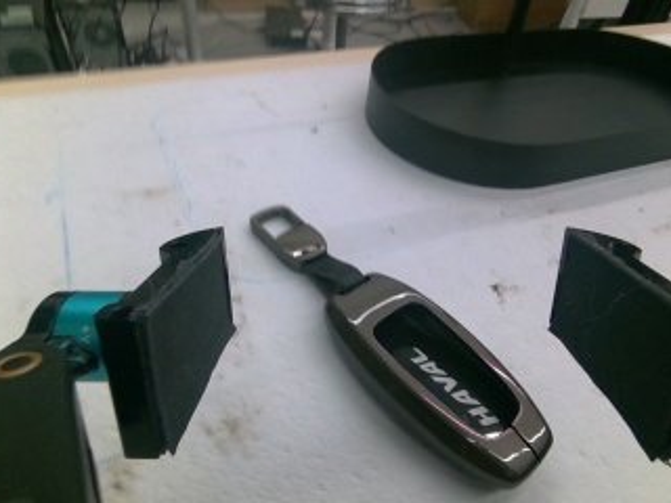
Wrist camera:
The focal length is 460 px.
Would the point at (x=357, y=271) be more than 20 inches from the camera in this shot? No.
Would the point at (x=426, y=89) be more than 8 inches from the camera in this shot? Yes.
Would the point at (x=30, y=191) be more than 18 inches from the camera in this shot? No.
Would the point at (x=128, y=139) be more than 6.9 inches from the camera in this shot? Yes.
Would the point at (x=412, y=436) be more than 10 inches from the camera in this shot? No.
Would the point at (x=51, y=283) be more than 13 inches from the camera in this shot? No.
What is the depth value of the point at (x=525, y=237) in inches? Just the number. 9.2
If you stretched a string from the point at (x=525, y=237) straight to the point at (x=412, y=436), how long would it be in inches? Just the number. 5.1
